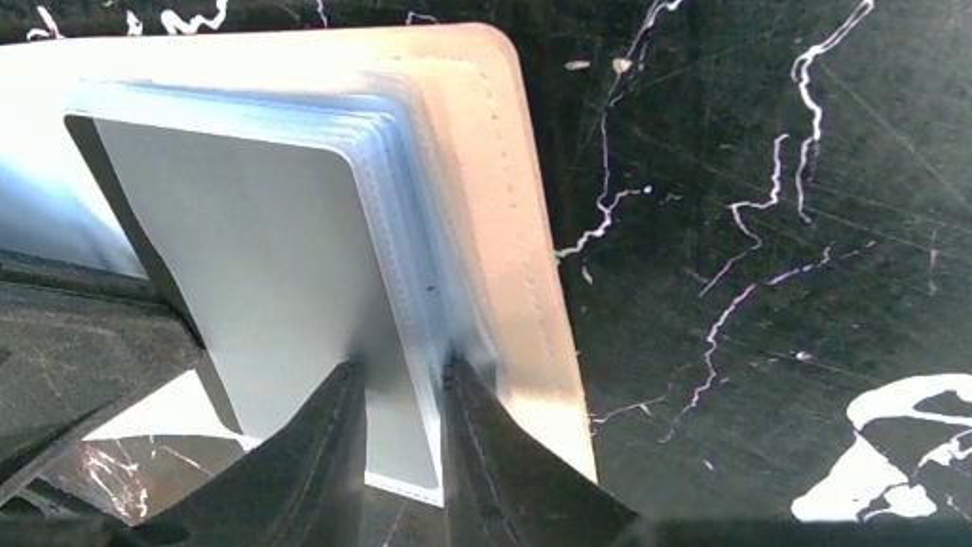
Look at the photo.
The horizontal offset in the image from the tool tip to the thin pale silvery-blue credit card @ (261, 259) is 23 millimeters left.
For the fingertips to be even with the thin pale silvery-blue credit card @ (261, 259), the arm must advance 9 millimeters.
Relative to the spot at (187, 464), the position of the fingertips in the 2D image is higher.
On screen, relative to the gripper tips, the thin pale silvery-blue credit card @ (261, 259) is higher.
